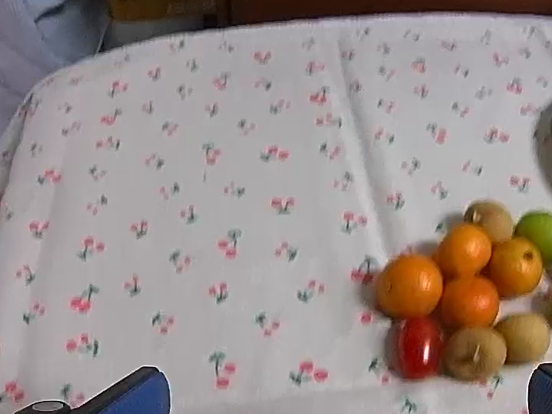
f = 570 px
Input: If this photo were printed across a two-page spread, which page would the red tomato at <419, 339> be on, left or right? Answer in JSON.
Output: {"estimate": "right"}
Input: Should someone behind the camera, looking the same way, grab the brown fruit at <474, 353> with their left or right hand if they want to reach across their body? Answer in JSON.
Output: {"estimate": "left"}
